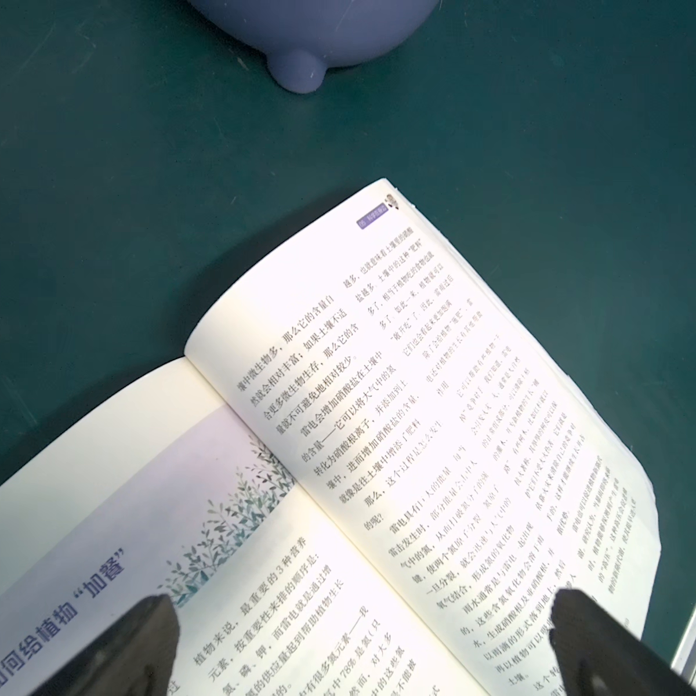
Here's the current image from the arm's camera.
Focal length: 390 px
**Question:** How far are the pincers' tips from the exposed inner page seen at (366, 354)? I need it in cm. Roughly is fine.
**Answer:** My estimate: 10 centimeters.

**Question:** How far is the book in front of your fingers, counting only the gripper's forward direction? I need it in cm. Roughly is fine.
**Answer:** 7 centimeters along the approach axis.

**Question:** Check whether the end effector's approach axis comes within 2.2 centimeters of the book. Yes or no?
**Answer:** no

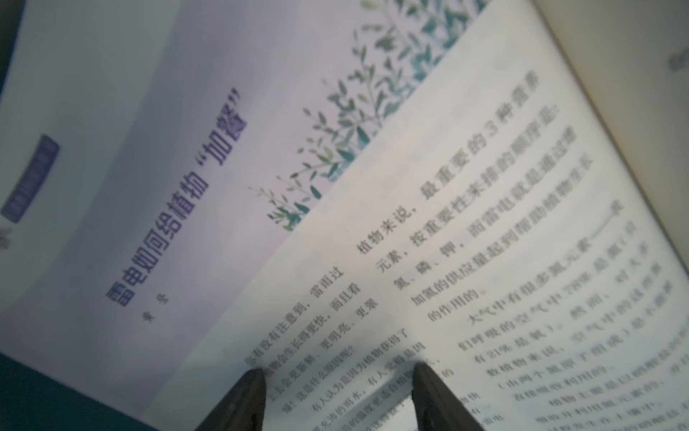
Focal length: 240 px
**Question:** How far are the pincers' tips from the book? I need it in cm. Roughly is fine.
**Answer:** My estimate: 6 centimeters.

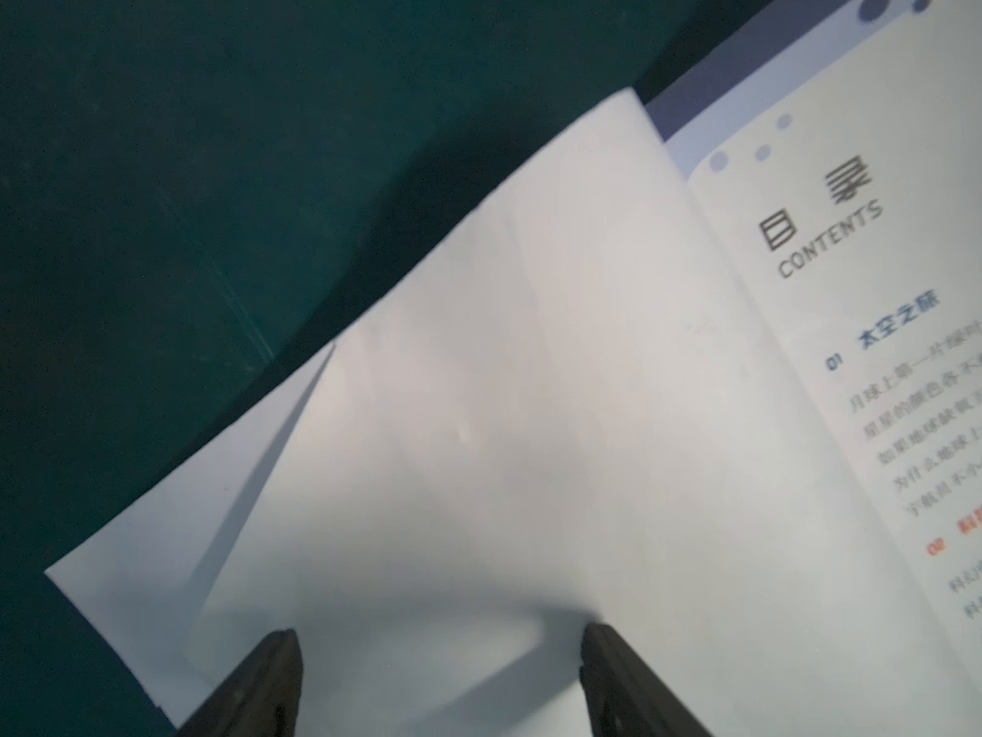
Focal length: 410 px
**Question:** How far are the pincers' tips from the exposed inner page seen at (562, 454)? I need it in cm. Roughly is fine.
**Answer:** My estimate: 4 centimeters.

